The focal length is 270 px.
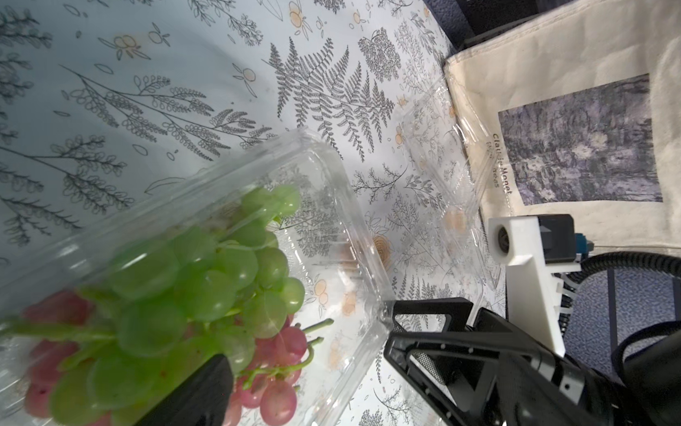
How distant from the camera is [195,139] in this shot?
0.166 meters

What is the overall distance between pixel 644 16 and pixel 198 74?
1.377ft

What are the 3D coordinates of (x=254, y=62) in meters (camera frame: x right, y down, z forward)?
(-0.059, -0.097, 0.193)

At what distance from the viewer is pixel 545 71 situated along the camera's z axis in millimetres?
336

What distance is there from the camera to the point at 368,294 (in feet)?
0.890

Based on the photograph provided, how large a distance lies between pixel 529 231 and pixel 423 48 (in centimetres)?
29.6

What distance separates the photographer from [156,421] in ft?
0.224

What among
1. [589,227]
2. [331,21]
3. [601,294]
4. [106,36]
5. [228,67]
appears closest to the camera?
[106,36]

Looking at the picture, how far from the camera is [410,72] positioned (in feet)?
1.108

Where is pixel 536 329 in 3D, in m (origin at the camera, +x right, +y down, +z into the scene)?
(0.126, 0.070, 0.168)

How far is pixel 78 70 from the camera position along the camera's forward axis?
0.133m

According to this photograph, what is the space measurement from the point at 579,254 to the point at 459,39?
406mm

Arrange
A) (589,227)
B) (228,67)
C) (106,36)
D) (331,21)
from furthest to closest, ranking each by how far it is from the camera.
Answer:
1. (589,227)
2. (331,21)
3. (228,67)
4. (106,36)

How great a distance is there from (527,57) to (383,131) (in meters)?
0.235

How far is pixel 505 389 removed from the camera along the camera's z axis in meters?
0.079

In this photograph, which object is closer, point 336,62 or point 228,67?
point 228,67

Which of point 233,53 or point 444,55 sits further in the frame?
point 444,55

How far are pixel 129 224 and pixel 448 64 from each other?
16.51 inches

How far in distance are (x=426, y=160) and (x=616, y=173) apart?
24.5 centimetres

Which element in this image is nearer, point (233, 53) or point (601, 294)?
point (233, 53)

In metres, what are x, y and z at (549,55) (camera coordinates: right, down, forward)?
(0.266, -0.188, 0.327)

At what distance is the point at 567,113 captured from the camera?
333 millimetres

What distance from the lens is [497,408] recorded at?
8.1 centimetres
